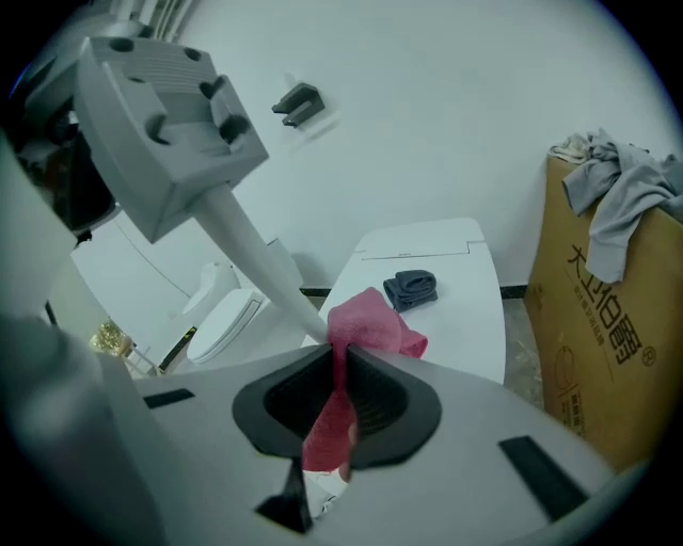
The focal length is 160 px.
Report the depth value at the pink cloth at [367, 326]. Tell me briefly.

Depth: 11.2 cm.

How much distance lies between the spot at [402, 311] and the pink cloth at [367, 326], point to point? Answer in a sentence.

It's about 21.1 cm.

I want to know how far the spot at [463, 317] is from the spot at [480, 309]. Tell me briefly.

Close to 3.6 cm.

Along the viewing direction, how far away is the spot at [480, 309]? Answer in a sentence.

I'd say 22.8 cm.

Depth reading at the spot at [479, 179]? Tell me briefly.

Looks like 40.0 cm.

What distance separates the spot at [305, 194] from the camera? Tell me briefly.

72.1 cm or so.

